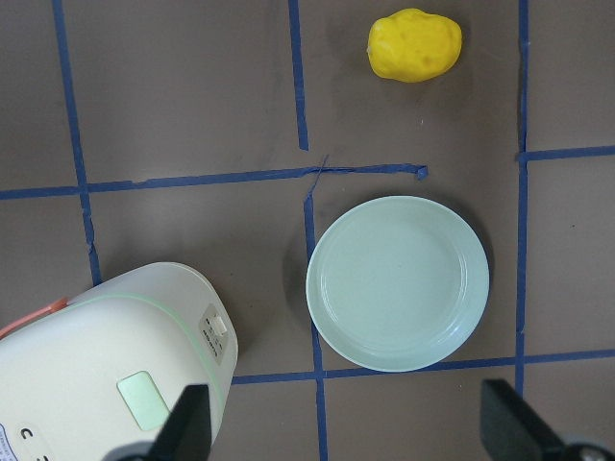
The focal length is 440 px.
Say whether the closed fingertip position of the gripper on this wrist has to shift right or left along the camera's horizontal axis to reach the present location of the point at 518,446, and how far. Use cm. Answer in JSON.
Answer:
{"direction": "right", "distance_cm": 4.5}

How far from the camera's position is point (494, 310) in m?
0.52

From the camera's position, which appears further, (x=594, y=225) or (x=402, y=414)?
(x=402, y=414)

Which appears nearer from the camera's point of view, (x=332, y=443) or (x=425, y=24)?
(x=425, y=24)

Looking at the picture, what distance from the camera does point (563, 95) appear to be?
475 millimetres

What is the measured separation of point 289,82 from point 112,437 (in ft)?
1.19

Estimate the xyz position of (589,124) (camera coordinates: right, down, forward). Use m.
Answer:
(0.300, -0.112, 0.480)

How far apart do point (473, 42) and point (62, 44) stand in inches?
16.87

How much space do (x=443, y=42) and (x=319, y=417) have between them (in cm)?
43.7

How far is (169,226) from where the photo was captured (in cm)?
49.6

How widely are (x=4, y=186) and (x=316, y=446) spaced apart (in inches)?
18.47

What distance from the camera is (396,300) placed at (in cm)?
50.5

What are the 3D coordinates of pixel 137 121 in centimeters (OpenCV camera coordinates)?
(-18.8, -11.4, 47.6)

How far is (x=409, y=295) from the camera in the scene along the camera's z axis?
0.50 metres

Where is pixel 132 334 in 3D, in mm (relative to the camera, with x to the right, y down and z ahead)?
(-135, 80, 332)

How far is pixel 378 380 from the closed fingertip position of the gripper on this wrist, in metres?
0.40

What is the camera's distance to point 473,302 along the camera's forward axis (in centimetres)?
49.5

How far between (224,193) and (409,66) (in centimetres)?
23.2

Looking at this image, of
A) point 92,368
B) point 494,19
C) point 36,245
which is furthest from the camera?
point 36,245

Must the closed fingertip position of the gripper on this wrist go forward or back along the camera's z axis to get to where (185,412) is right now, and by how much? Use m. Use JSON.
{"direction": "back", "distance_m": 0.034}

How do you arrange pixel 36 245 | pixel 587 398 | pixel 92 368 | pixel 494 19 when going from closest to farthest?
pixel 92 368 < pixel 494 19 < pixel 36 245 < pixel 587 398

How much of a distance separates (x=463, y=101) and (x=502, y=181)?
9.9 centimetres

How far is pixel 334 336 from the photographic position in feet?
1.64

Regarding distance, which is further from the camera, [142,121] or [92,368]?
[142,121]

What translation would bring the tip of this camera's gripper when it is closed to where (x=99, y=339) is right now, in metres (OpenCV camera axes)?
(-0.169, 0.023, 0.169)

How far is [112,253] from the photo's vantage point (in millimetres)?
500

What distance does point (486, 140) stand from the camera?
0.48 metres
